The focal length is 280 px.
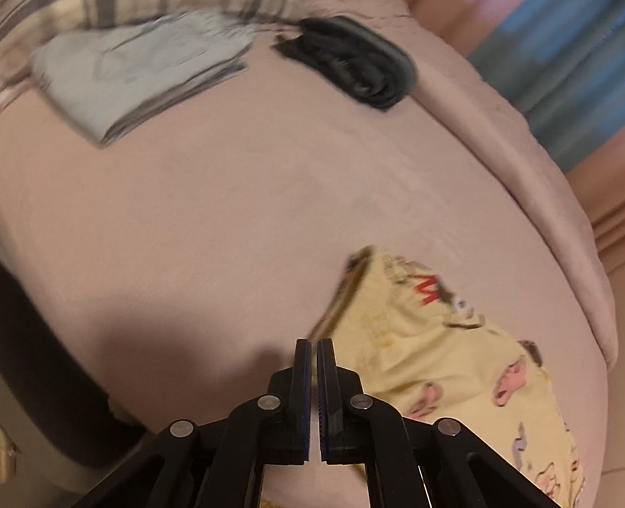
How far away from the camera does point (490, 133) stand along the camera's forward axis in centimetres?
48.8

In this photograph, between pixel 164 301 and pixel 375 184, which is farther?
pixel 375 184

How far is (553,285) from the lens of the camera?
452mm

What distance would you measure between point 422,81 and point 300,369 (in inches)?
23.89

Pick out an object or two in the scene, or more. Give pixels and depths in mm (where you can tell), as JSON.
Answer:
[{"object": "pants", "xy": [435, 349]}, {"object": "folded black garment", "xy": [353, 59], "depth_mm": 334}, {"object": "bed", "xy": [206, 198], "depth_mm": 188}, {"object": "rolled pink duvet", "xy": [522, 165], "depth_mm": 493}, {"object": "plaid pillow", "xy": [109, 0]}, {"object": "folded light-blue garment", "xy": [132, 78], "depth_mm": 178}]

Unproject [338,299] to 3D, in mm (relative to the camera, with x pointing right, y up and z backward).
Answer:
(18, -31, -192)

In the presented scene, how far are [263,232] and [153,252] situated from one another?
7.6 centimetres

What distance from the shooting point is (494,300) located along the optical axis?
293mm

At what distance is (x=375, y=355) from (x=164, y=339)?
12.6 cm

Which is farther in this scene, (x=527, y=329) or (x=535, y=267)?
(x=535, y=267)

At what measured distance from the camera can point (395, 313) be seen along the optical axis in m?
0.184

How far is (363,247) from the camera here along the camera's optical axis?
0.229m

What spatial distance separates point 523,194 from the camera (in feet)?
1.673

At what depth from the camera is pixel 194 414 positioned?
12.2 centimetres

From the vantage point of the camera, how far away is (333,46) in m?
0.330

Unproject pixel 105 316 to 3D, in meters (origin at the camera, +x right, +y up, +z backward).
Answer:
(-0.115, -0.032, -0.124)

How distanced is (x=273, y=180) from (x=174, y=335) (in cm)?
14.0

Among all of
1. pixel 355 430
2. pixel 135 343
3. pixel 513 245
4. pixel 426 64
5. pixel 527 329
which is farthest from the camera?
pixel 426 64
